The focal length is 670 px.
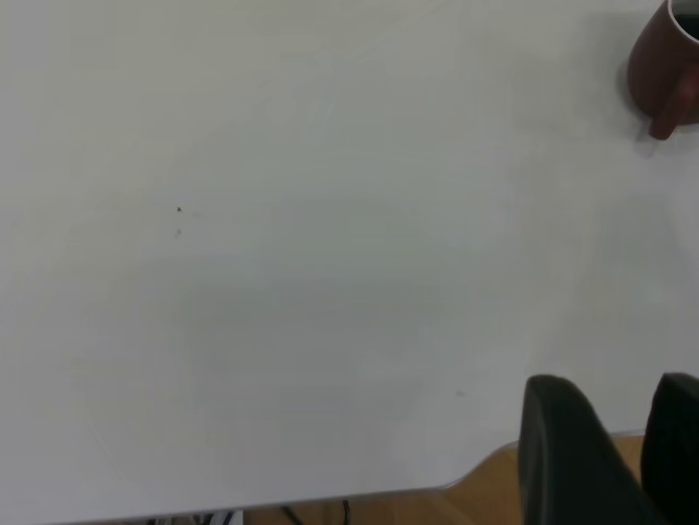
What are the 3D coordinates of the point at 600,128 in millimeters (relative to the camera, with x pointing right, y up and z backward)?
(207, 121, -576)

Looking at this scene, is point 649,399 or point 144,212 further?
point 144,212

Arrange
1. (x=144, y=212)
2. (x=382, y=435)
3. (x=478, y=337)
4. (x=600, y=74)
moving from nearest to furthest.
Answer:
1. (x=382, y=435)
2. (x=478, y=337)
3. (x=144, y=212)
4. (x=600, y=74)

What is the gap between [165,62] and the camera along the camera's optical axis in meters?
0.607

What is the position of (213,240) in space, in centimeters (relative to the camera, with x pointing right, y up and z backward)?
(-11.3, 2.4, -52.9)

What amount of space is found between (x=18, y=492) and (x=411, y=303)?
0.298 metres

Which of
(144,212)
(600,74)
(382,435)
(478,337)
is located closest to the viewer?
(382,435)

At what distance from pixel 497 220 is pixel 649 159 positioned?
143 millimetres

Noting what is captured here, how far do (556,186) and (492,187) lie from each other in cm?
5.3

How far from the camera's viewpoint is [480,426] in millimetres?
465

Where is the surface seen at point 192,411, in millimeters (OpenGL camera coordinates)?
(-115, -99, -470)

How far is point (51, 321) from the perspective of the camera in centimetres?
49.9

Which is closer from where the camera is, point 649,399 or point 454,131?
point 649,399

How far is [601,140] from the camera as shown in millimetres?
570

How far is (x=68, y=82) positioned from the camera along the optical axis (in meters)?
0.597

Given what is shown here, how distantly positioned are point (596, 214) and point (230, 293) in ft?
0.970

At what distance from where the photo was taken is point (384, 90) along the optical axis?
0.594m

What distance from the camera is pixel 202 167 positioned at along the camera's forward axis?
55.8 centimetres

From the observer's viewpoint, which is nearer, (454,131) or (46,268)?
(46,268)

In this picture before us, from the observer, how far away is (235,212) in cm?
53.9

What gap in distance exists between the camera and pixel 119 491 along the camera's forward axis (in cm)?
44.6

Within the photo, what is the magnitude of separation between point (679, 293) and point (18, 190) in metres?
0.526

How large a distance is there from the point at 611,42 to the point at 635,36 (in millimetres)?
24
